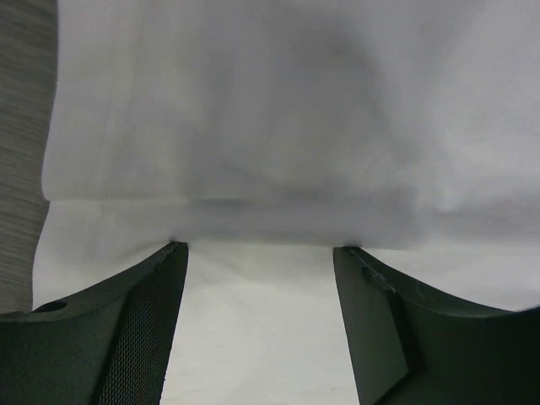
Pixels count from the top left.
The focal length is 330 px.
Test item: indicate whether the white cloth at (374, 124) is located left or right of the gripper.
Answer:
Right
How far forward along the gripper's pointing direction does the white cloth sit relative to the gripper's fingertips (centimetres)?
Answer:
1.8 centimetres
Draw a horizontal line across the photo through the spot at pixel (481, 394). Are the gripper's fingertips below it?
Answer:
No
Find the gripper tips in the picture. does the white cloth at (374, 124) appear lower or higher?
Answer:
Higher
